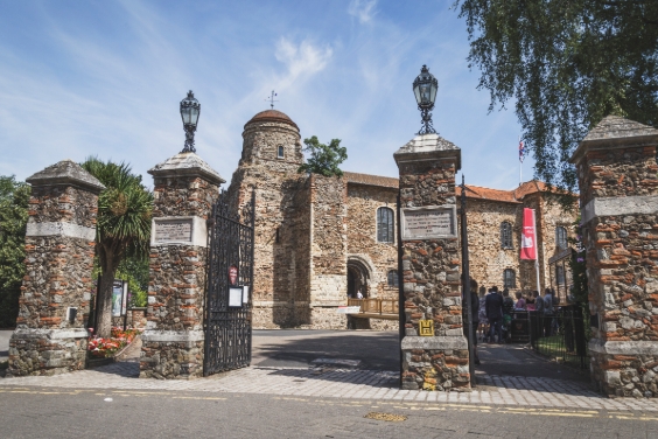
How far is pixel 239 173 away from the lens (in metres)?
29.5

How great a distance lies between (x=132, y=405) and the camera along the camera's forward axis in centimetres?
643

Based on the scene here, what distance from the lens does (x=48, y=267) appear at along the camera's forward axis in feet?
31.5

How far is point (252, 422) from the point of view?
543cm

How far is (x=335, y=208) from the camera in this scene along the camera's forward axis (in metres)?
27.9

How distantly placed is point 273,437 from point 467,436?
1968 millimetres

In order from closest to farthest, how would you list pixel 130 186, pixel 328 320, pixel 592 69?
pixel 592 69 < pixel 130 186 < pixel 328 320

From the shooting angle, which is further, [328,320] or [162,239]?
[328,320]

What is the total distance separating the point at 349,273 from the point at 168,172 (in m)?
22.4

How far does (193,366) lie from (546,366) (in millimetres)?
7212

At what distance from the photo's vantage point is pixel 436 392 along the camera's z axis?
7.23 m

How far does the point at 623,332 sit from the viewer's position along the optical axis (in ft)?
22.4

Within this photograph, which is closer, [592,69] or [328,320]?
[592,69]

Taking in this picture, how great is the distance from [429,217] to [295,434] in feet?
14.0

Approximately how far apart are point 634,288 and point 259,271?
74.8 feet

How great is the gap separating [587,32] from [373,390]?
9.39 m

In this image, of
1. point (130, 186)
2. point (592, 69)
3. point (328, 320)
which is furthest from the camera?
point (328, 320)

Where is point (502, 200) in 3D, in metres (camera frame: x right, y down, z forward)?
(12.22, -1.35, 33.44)

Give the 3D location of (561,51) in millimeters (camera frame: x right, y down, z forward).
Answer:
(5356, -3848, 10940)

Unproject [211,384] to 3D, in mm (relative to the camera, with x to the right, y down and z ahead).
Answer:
(-2009, 2831, 8132)

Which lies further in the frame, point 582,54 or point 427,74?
point 582,54

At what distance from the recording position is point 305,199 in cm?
2820

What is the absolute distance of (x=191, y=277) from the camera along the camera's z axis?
29.4 ft
